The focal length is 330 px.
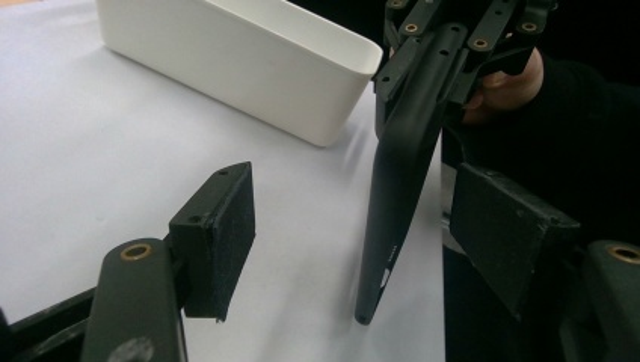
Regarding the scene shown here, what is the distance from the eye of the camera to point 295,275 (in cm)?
23.1

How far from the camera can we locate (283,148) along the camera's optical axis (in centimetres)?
32.3

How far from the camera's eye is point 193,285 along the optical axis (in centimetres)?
7.3

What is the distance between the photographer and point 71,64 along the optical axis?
0.999 feet

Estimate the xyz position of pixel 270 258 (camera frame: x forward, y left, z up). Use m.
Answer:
(0.234, 0.035, -0.055)

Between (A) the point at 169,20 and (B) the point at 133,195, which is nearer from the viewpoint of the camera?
(B) the point at 133,195

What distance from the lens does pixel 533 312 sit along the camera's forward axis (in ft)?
0.249

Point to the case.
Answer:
(396, 198)

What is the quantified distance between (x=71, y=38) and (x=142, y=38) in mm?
81

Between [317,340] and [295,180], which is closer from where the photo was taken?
[317,340]

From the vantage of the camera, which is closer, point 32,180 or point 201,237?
point 201,237

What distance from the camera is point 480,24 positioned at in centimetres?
14.2

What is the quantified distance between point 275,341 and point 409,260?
13.6cm

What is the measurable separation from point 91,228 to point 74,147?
0.078 m

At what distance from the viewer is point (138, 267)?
0.064 metres

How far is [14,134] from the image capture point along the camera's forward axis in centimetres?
23.2

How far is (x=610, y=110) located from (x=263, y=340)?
295 mm

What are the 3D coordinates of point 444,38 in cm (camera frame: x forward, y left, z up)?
(12.6, -4.8, 5.5)
